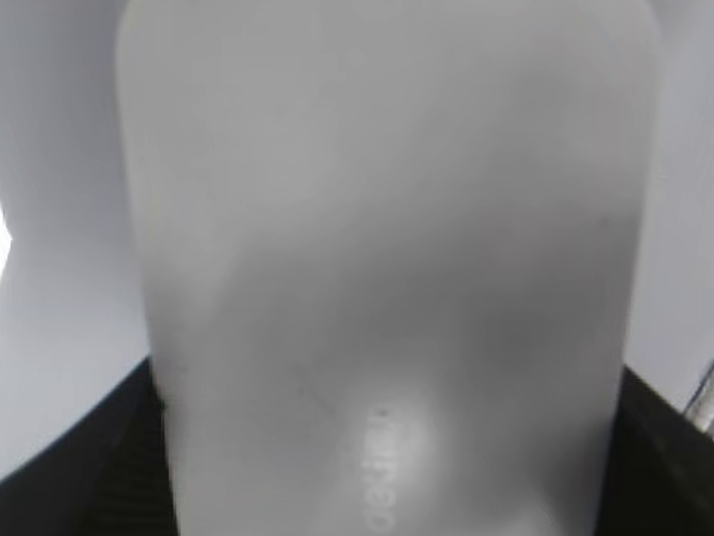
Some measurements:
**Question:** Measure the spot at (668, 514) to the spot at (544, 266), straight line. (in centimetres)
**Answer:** 3.2

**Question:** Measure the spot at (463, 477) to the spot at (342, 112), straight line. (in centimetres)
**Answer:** 5.4

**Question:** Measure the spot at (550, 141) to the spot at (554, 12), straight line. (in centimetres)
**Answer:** 1.5

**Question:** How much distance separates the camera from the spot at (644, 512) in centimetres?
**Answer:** 8.5

